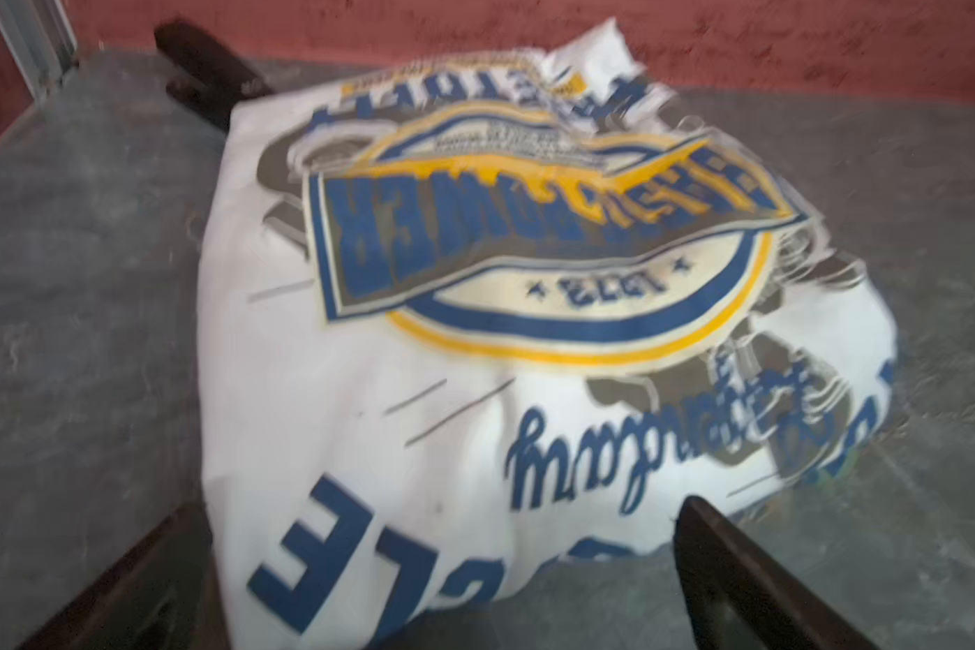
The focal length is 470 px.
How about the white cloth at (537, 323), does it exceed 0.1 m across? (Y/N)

Y.

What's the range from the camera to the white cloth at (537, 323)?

137 mm, roughly.

